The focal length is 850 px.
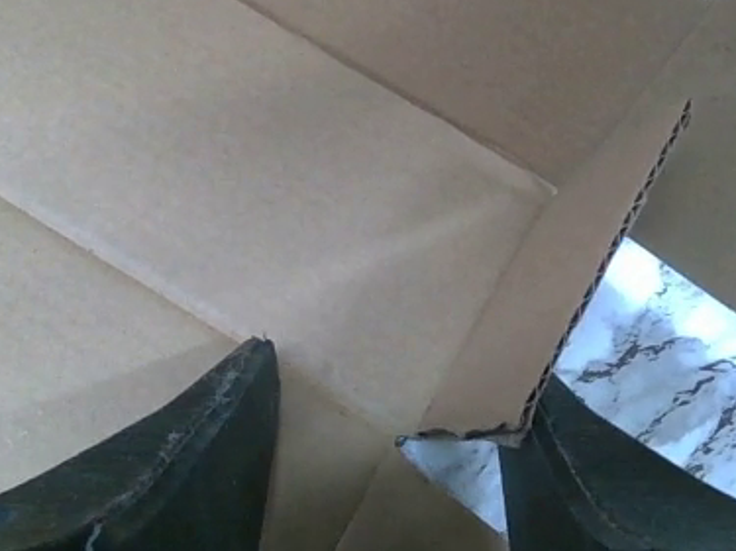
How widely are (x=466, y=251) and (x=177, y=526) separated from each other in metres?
0.10

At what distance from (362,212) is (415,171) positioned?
1.5 centimetres

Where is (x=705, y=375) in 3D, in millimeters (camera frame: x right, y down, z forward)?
(72, 21, 176)

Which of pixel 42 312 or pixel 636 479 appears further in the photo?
pixel 42 312

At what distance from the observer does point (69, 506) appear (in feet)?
0.26

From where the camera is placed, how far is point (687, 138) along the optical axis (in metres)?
0.14

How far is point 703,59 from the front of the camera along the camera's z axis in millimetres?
123

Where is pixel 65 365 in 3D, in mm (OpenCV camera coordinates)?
(-52, 15, 150)

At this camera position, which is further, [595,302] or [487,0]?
[595,302]

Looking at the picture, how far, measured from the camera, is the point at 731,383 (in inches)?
6.94

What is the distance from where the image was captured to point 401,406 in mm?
159

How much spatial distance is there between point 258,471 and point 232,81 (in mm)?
79

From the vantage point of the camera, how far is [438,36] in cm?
15.3

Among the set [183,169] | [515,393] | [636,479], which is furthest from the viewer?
[183,169]

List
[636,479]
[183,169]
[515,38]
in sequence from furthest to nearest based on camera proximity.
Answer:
[183,169] → [515,38] → [636,479]

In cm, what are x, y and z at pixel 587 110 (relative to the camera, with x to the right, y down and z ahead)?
(3.9, -2.9, 14.8)

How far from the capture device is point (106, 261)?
0.512ft

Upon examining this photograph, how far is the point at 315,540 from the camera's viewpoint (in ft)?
0.49

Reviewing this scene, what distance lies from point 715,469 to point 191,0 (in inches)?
5.63

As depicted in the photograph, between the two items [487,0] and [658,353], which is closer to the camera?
[487,0]

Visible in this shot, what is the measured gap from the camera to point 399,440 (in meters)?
0.16

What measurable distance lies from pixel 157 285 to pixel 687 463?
0.11 metres

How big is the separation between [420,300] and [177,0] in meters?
0.08
